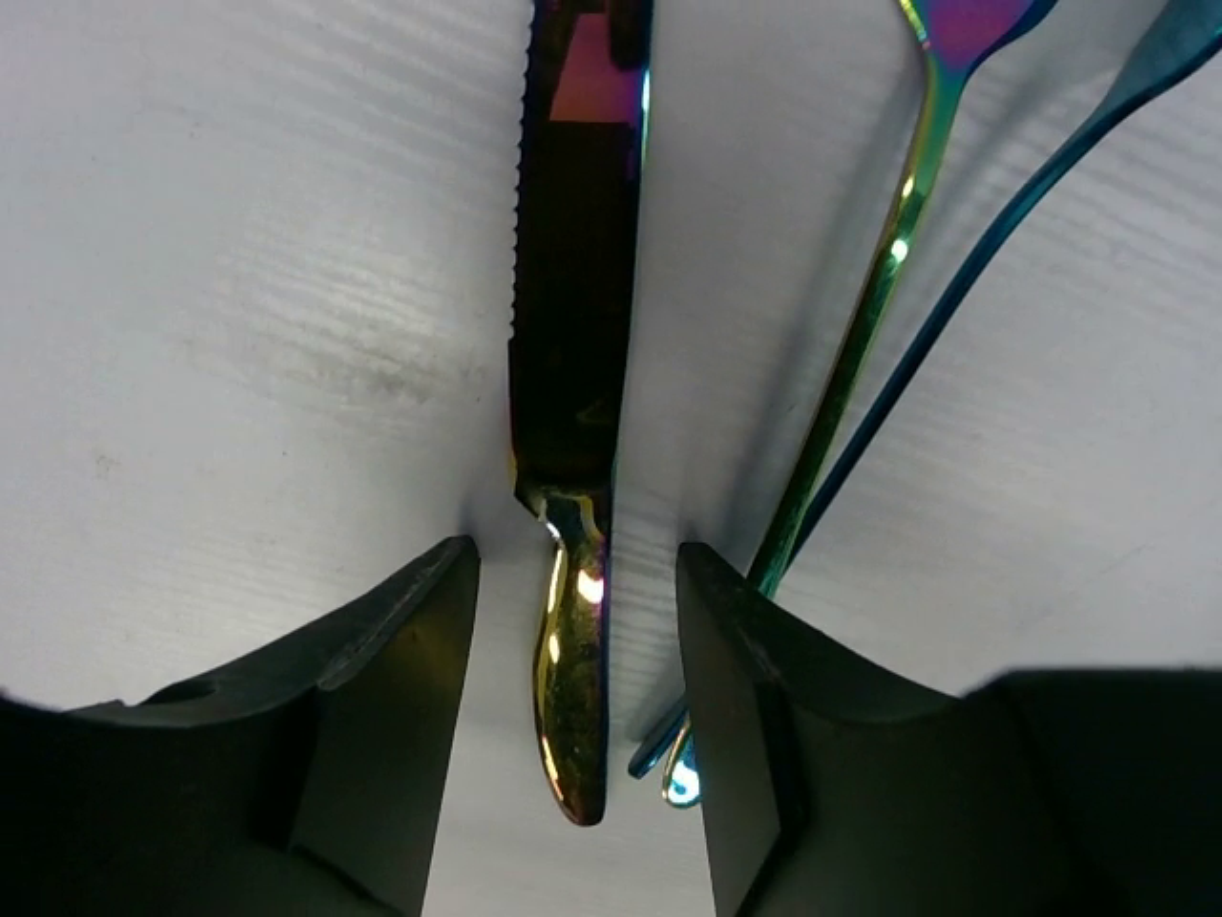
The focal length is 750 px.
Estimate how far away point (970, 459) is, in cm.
13.6
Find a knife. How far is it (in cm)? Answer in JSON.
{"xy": [579, 287], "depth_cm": 11.6}
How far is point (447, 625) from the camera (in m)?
0.12
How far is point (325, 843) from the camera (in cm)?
7.1
